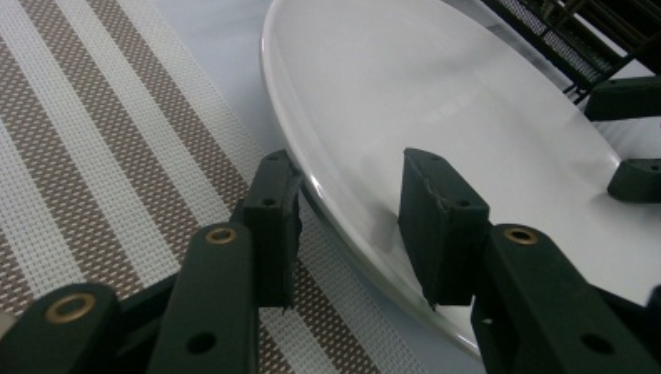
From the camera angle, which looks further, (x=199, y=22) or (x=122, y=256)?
(x=199, y=22)

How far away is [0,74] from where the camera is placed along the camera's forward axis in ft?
0.40

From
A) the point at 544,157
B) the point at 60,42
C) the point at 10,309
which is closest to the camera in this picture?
the point at 10,309

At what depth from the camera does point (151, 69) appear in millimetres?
146

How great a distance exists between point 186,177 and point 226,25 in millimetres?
93

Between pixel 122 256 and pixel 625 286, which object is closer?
pixel 122 256

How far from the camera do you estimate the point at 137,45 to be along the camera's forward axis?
0.15 metres

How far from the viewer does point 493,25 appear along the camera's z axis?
0.29 meters

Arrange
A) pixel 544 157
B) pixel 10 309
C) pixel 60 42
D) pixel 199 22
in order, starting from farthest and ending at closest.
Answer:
pixel 544 157 > pixel 199 22 > pixel 60 42 > pixel 10 309

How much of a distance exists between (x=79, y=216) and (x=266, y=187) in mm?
65

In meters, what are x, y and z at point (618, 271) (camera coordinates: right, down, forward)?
(0.127, 0.037, 0.160)

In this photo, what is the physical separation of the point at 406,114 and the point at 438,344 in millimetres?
101

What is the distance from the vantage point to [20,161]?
0.11 metres

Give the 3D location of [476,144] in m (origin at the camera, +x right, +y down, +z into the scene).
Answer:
(0.075, -0.022, 0.187)

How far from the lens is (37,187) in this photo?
10.7 cm

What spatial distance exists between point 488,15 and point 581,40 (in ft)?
0.24

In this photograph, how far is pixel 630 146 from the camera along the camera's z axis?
0.27 m

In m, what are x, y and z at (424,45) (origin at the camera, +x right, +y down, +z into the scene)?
(0.054, -0.081, 0.207)

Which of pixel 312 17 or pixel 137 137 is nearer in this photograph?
pixel 137 137

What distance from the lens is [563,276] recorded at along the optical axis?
0.06m

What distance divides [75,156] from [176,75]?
0.172ft

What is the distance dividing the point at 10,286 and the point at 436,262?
10.7cm

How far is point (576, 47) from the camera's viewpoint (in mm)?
238
